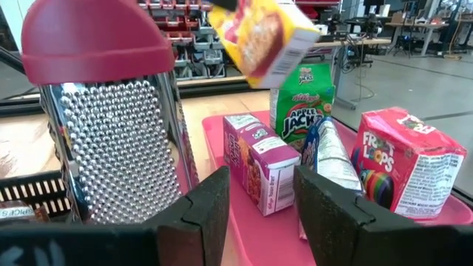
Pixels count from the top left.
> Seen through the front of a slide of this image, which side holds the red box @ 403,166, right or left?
right
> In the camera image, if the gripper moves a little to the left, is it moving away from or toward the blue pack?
away from
